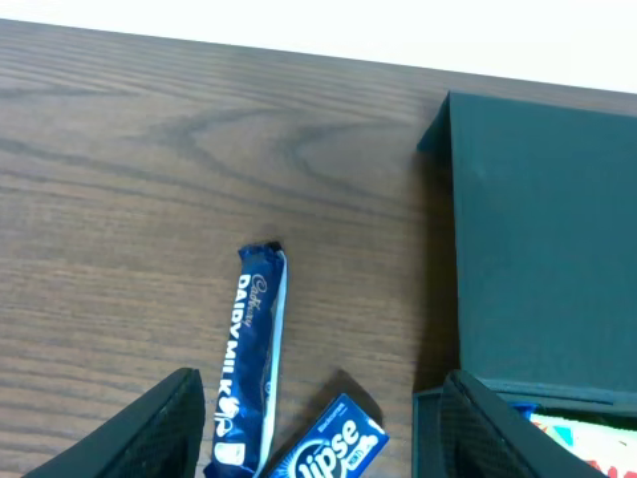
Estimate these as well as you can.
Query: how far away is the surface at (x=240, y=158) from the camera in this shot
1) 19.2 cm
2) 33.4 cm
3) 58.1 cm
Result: 2
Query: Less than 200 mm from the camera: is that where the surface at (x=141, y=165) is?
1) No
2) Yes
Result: 1
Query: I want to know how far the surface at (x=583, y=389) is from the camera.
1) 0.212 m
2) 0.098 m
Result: 1
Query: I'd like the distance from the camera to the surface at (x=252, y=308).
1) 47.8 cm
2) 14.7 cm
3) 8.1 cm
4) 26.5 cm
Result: 4
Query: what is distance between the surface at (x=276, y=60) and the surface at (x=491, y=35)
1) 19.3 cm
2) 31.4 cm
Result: 1
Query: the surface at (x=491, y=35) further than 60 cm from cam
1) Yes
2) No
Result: 2
